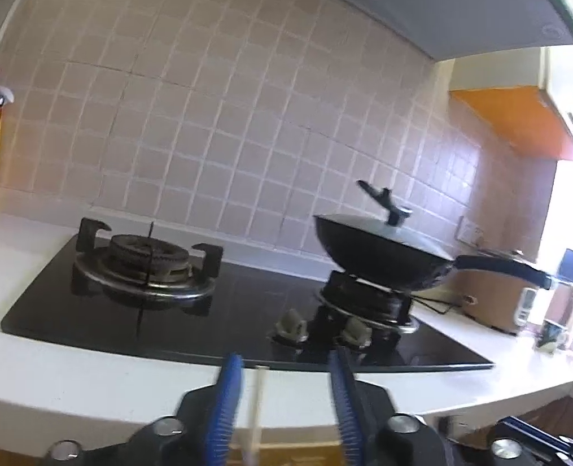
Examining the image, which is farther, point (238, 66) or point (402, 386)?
point (238, 66)

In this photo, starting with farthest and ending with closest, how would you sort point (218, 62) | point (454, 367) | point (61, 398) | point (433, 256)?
1. point (218, 62)
2. point (433, 256)
3. point (454, 367)
4. point (61, 398)

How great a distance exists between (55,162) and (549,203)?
1611 mm

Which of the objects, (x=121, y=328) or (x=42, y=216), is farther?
(x=42, y=216)

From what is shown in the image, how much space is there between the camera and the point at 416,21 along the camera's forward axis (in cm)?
81.5

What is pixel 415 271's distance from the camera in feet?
1.809

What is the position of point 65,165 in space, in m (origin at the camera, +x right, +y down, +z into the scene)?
(-0.478, -0.161, 0.639)

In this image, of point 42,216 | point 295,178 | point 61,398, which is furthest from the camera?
point 295,178

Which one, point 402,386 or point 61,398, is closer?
point 61,398

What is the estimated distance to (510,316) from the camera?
2.996 ft

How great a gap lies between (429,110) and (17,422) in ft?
3.819

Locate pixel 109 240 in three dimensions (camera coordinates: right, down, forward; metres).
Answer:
(-0.277, 0.006, 0.495)

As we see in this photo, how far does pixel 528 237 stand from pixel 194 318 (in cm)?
132.8

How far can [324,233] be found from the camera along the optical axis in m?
0.632

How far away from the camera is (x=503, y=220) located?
1253 millimetres

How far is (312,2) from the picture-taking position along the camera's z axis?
780 mm

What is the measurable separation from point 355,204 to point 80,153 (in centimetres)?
70.7

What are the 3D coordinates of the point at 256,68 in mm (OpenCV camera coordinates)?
(-72, -395, 766)

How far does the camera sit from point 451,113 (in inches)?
40.49

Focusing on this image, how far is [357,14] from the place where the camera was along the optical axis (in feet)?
2.737

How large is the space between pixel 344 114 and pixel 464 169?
0.523 meters

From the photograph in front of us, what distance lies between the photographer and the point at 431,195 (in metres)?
1.053

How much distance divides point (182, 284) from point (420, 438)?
439 millimetres
